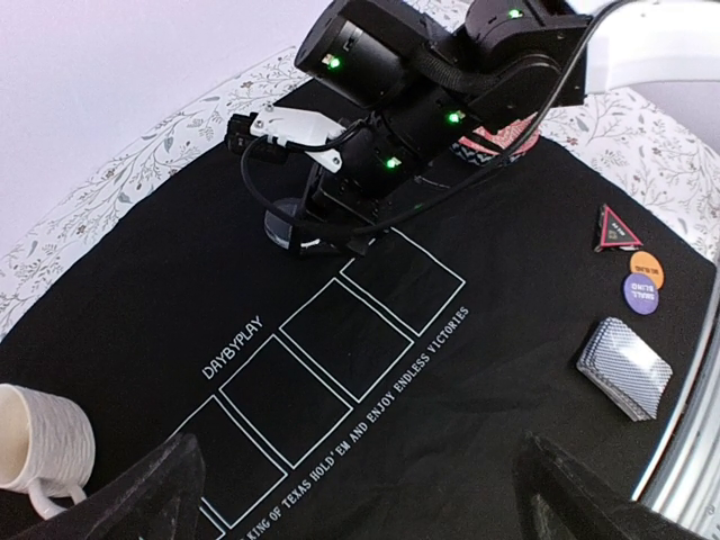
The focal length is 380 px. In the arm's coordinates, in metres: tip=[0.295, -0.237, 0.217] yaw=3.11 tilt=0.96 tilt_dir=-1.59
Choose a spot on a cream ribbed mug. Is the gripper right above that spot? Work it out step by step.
Cream ribbed mug: pixel (46, 432)
Spot straight below the gripper: (361, 460)
Error right in the picture ≈ -0.255 m
Error up in the picture ≈ -0.012 m (measured in the arm's xy plane; from this camera angle, the point appears above the landing spot)
Picture right, in the arm's axes = (cos(yaw), sin(yaw)) = (cos(3.11), sin(3.11)) = (-1.000, 0.032)
Picture up, in the arm's axes = (-sin(yaw), cos(yaw)) = (-0.032, -1.000)
Move = error right × picture right + error up × picture up = -0.255 × (-1.000, 0.032) + (-0.012) × (-0.032, -1.000) = (0.255, 0.004) m
Target = tip + move = (0.295, -0.237) + (0.255, 0.004) = (0.550, -0.233) m
Distance to move = √(0.255² + 0.004²) = 0.255 m
Lined up (within 0.02 m)? 0.255 ≥ 0.02, so no
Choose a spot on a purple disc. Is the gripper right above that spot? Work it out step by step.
Purple disc: pixel (641, 291)
Spot straight below the gripper: (361, 460)
Error right in the picture ≈ 0.298 m
Error up in the picture ≈ 0.136 m
Picture right, in the arm's axes = (cos(yaw), sin(yaw)) = (cos(3.11), sin(3.11)) = (-1.000, 0.032)
Picture up, in the arm's axes = (-sin(yaw), cos(yaw)) = (-0.032, -1.000)
Move = error right × picture right + error up × picture up = 0.298 × (-1.000, 0.032) + 0.136 × (-0.032, -1.000) = (-0.302, -0.126) m
Target = tip + move = (0.295, -0.237) + (-0.302, -0.126) = (-0.007, -0.363) m
Distance to move = √((-0.302)² + (-0.126)²) = 0.327 m
Lined up (within 0.02 m)? 0.327 ≥ 0.02, so no
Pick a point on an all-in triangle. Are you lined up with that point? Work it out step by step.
All-in triangle: pixel (615, 235)
Spot straight below the gripper: (361, 460)
Error right in the picture ≈ 0.283 m
Error up in the picture ≈ 0.203 m
Picture right, in the arm's axes = (cos(yaw), sin(yaw)) = (cos(3.11), sin(3.11)) = (-1.000, 0.032)
Picture up, in the arm's axes = (-sin(yaw), cos(yaw)) = (-0.032, -1.000)
Move = error right × picture right + error up × picture up = 0.283 × (-1.000, 0.032) + 0.203 × (-0.032, -1.000) = (-0.289, -0.194) m
Target = tip + move = (0.295, -0.237) + (-0.289, -0.194) = (0.006, -0.431) m
Distance to move = √((-0.289)² + (-0.194)²) = 0.348 m
Lined up (within 0.02 m)? 0.348 ≥ 0.02, so no
